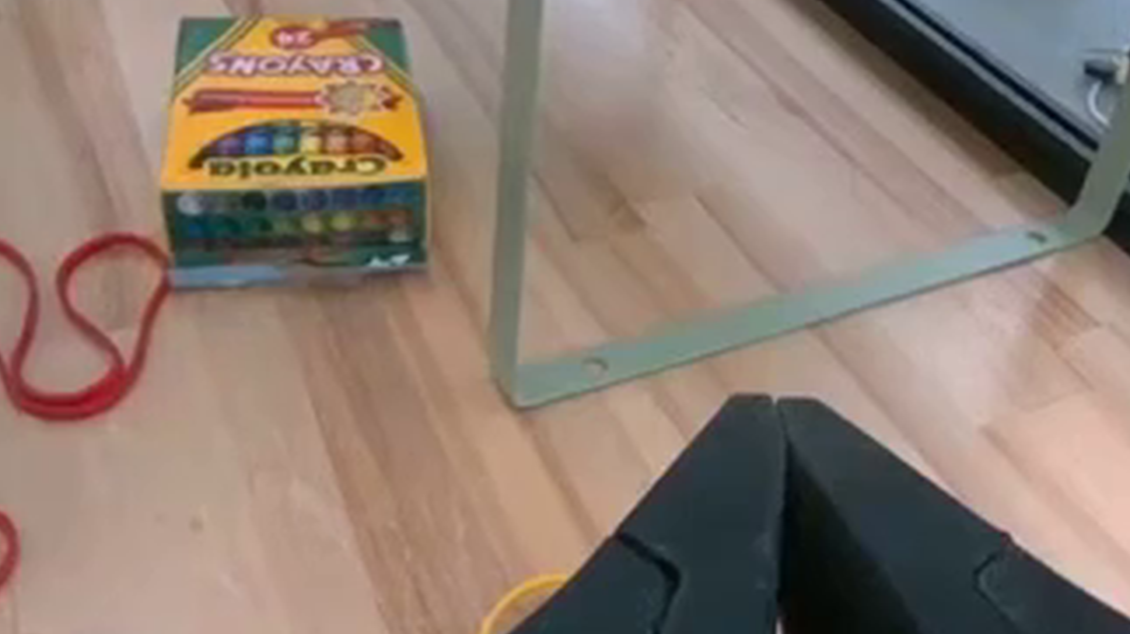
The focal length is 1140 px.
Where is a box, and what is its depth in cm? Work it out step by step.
Pixel: (292, 127)
Endpoints: (166, 152), (425, 152)
Size in the image = 425 - 166 = 259 px
Physical size: about 7.2 cm
Depth = focal length * physical size / size in the image = 1140 * 7.2 / 259 = 31.7 cm
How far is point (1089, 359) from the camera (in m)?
0.35
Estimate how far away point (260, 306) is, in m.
0.32
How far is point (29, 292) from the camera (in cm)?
30.5
